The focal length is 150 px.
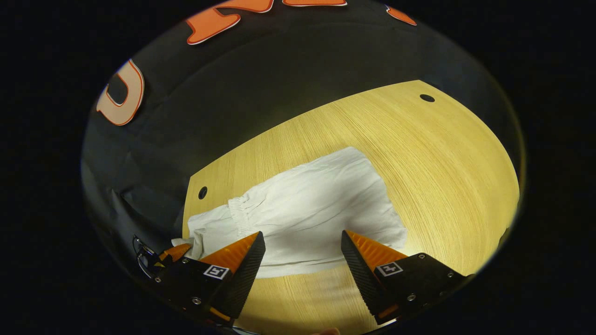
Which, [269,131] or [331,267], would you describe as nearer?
[331,267]

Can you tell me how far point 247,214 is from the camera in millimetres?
292

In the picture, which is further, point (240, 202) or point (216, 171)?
point (216, 171)

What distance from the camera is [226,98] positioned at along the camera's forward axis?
12.66 inches

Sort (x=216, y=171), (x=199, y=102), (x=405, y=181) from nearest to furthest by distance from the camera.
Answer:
(x=405, y=181) < (x=199, y=102) < (x=216, y=171)

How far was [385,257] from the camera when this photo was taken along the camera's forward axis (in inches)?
3.18

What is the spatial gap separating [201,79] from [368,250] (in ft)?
1.495

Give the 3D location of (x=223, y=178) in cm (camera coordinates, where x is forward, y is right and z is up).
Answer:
(47.8, -26.7, -2.9)

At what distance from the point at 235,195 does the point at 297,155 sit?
22.7 cm

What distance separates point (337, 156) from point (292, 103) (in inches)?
10.20

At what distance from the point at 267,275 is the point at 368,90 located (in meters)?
0.672

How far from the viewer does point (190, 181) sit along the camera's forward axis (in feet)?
1.937

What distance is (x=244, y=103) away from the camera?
1.179ft

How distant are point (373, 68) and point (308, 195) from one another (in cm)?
47.1

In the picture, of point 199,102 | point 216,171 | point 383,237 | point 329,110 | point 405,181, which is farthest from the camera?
point 216,171

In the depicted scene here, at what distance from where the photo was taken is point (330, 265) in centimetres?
20.0

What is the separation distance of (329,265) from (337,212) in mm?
108

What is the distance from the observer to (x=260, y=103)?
1.247ft

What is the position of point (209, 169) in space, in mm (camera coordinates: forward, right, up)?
(551, -380, 8)

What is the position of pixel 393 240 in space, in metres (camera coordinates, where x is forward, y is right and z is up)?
(0.166, 0.139, -0.116)

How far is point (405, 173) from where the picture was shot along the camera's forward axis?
243 millimetres

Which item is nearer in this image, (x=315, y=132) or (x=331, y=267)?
(x=331, y=267)

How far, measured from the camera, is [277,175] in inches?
12.83
